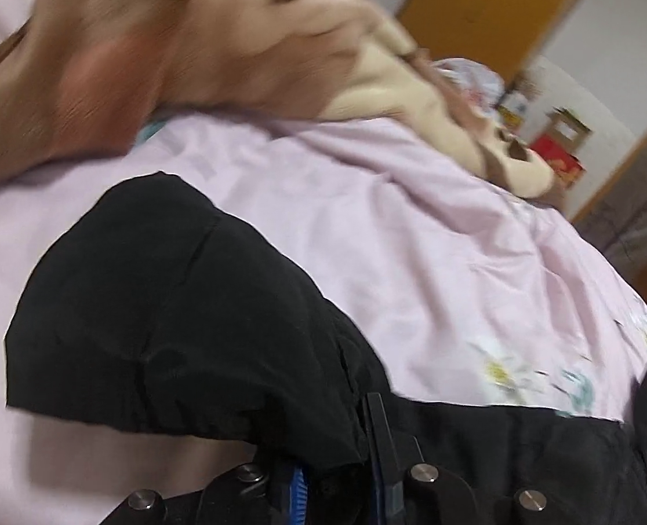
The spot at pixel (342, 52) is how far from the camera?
38.1 cm
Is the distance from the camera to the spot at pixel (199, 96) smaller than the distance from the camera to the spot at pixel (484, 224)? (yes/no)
Yes
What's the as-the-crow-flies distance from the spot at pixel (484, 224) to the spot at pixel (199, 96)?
38.4 cm
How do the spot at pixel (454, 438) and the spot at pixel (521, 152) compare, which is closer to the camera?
The spot at pixel (454, 438)
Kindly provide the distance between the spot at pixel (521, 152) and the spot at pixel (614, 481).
76.5 cm
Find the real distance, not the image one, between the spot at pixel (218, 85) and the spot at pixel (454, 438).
38.9 cm
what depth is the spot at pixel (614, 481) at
14.0 cm
